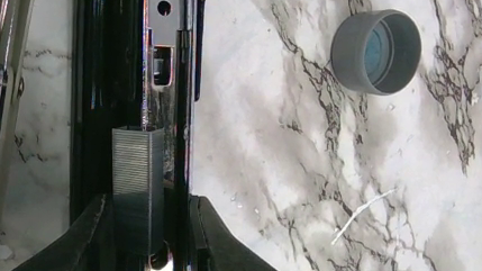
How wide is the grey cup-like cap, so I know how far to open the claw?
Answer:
3.7 cm
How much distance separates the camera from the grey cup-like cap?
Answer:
19.9 cm
